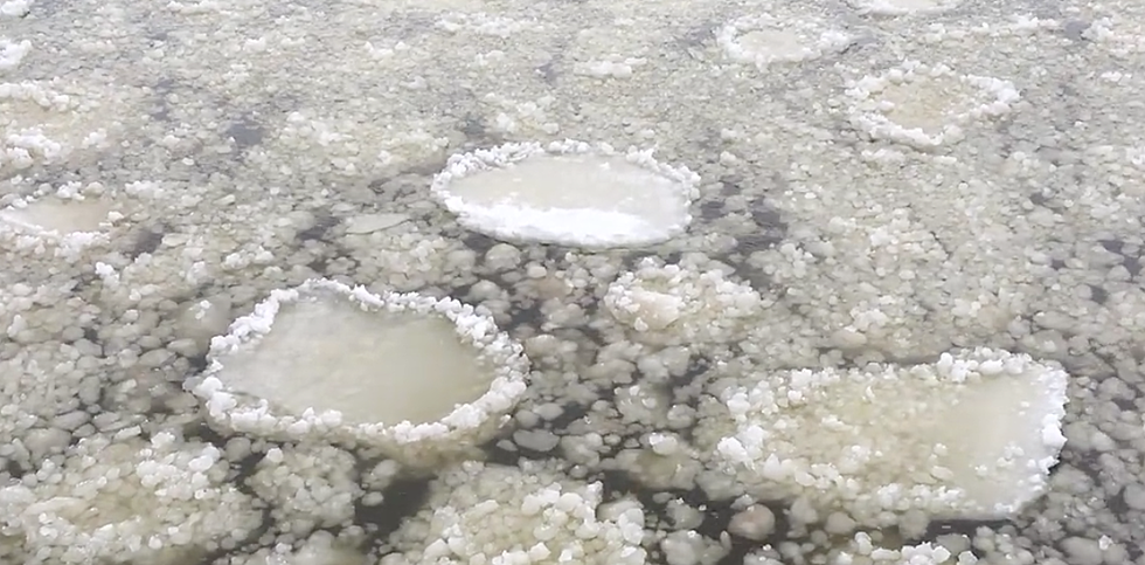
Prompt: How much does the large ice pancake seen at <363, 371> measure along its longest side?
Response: 2.4 feet

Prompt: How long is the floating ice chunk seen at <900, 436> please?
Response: 2.5 feet

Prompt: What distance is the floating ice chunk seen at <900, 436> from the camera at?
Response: 12.2 feet

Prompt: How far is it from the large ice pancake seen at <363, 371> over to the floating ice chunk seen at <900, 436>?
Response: 4.1 feet

